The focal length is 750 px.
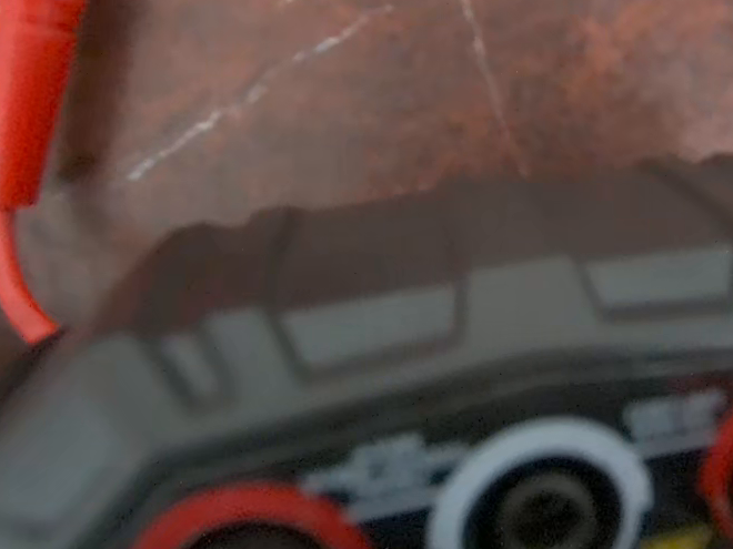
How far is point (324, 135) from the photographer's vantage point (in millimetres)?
93

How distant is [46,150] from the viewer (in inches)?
3.92

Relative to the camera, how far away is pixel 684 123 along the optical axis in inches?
3.28

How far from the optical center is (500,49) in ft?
0.283

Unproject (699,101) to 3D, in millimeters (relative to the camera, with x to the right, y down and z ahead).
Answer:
(40, -19, 82)

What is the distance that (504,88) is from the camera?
87 mm

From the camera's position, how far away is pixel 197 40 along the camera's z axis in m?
0.094

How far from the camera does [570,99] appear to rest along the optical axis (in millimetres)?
86

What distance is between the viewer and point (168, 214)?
0.100 metres

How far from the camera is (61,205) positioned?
0.103 m

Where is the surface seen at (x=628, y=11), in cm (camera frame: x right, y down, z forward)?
(3.1, -2.9, 8.2)

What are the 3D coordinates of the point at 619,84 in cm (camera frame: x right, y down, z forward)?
(3.0, -2.1, 8.4)
